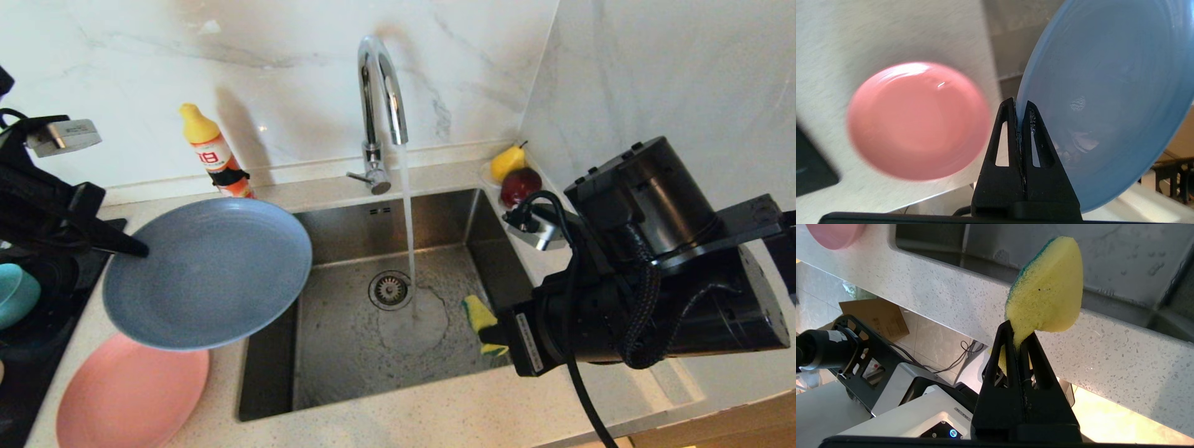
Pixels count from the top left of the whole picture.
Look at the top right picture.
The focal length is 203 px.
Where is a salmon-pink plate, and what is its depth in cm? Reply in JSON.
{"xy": [917, 119], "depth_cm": 31.4}
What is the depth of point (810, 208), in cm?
32.4
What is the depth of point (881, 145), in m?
0.31
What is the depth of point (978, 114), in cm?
32.2
